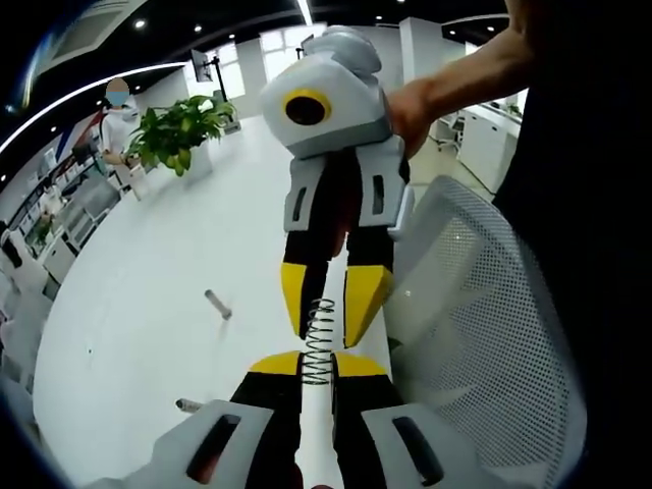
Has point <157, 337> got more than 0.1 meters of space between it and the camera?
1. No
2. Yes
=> 2
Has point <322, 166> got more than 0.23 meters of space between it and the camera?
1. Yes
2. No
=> 2
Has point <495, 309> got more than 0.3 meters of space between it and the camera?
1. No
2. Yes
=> 1
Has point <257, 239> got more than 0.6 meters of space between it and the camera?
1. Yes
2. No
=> 2
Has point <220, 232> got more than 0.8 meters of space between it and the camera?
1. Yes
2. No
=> 2
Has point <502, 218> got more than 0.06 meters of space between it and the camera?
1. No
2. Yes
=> 2
